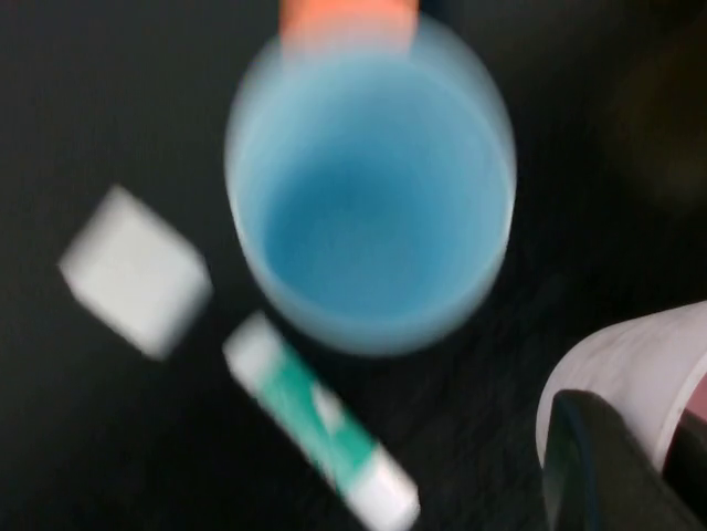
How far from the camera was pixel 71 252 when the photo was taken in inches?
10.63

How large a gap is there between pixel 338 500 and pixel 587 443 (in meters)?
0.181

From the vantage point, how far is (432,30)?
0.302 m

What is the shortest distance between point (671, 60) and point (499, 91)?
8.4 cm

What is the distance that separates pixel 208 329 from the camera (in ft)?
0.889

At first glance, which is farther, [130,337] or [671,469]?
[130,337]

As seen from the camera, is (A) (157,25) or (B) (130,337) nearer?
(B) (130,337)

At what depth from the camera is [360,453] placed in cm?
25.8

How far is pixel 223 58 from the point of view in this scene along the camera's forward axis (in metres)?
0.290

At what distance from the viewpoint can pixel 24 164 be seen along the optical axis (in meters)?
0.275

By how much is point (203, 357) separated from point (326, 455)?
0.062 meters

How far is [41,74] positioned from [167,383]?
5.46 inches

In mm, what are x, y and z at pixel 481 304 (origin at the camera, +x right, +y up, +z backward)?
(53, -14, -284)

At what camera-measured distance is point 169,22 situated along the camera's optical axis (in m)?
0.290

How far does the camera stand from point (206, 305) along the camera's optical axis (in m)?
0.272

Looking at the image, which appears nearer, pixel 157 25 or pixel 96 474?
pixel 96 474

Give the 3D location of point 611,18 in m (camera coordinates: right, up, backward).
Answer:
(0.118, 0.118, -0.313)

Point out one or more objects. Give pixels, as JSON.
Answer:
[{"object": "light blue cup", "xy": [370, 194]}, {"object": "pink cup", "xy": [635, 366]}]
